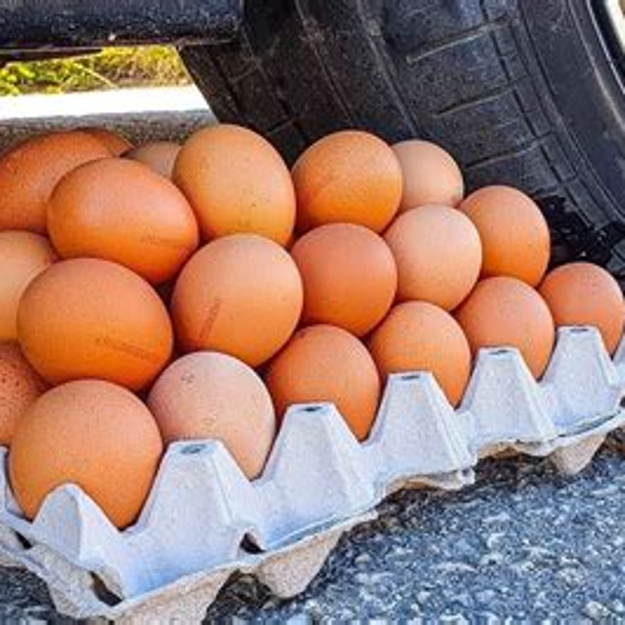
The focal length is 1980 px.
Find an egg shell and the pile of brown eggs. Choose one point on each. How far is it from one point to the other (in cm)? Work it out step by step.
Egg shell: at (95, 325), depth: about 64.1 cm
Pile of brown eggs: at (184, 301), depth: about 67.0 cm
Offset in the image plane: about 2.8 cm
Depth offset = 67.0 - 64.1 = 2.9 cm
Straight-line distance = sqrt(offset in the image plane^2 + depth offset^2) = sqrt(2.8^2 + 2.9^2) = 4.0 cm
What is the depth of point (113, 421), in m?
0.623
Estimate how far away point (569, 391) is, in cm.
75.0
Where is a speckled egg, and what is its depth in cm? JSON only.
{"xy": [85, 449], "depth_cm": 61.7}
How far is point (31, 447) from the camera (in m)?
0.623
